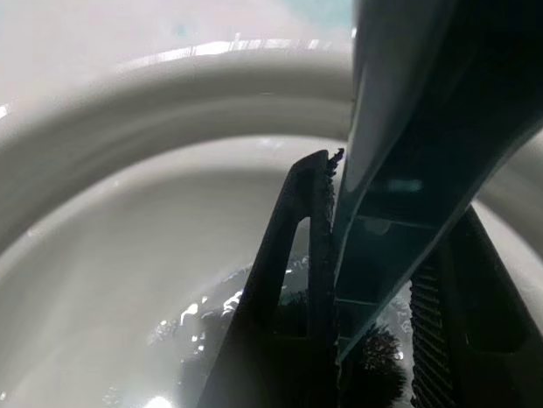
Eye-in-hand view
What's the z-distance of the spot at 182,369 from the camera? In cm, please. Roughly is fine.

Somewhere near 29 cm.

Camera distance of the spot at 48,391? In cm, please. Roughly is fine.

Roughly 25 cm.

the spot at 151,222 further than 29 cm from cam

No

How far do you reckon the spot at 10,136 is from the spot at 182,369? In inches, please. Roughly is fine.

roughly 7 in

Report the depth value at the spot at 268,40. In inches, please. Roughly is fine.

It's about 7 in away.

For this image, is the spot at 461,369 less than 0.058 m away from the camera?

No

